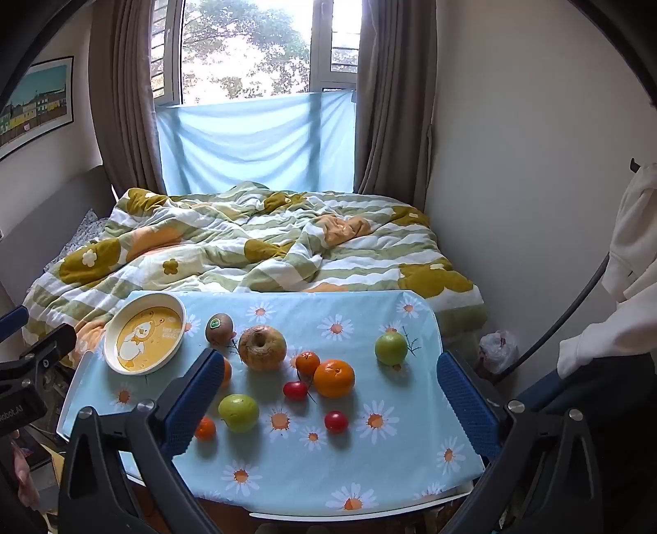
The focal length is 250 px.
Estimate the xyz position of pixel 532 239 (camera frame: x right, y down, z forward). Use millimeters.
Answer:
(639, -130, 593)

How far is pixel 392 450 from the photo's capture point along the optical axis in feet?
0.919

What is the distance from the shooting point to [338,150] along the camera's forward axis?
1458 millimetres

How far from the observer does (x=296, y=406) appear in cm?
33.3

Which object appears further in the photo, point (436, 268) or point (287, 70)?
point (287, 70)

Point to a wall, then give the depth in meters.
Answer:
(513,164), 0.626 meters

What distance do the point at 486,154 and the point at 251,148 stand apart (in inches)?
52.14

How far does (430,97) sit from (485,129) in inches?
19.88

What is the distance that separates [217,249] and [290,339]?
1.998 ft

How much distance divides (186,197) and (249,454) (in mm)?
1474

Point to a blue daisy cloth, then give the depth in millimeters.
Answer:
(370, 460), 270 millimeters

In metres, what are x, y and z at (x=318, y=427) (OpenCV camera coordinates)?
(-0.014, 0.204, 0.309)

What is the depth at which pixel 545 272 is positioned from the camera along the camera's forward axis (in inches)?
21.43

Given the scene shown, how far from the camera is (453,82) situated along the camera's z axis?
83.1cm

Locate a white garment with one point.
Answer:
(632, 263)

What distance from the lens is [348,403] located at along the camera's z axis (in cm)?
33.9

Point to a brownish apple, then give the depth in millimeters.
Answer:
(262, 347), 348 millimeters

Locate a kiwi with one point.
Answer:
(219, 327)

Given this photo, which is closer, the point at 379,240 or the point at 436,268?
the point at 436,268

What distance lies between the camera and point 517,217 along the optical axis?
2.152 ft

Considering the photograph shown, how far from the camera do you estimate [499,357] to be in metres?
0.672

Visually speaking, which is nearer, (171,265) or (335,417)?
(335,417)
